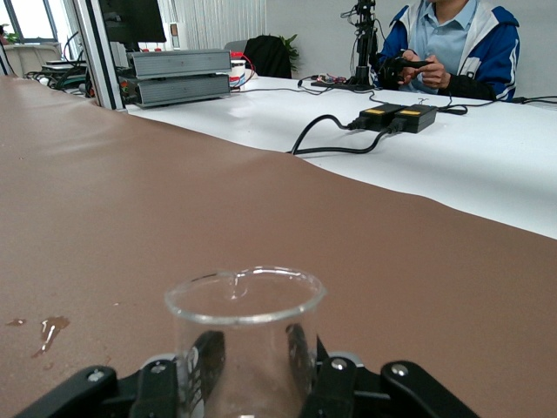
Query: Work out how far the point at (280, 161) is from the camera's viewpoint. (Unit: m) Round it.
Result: 0.42 m or so.
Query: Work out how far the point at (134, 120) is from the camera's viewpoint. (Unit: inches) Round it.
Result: I'd say 25 in.
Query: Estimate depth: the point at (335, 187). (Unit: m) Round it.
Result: I'd say 0.36 m.
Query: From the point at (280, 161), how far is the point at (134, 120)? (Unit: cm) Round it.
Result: Roughly 37 cm.
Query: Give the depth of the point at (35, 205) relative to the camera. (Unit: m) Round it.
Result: I'd estimate 0.33 m.
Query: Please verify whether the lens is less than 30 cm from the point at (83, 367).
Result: Yes
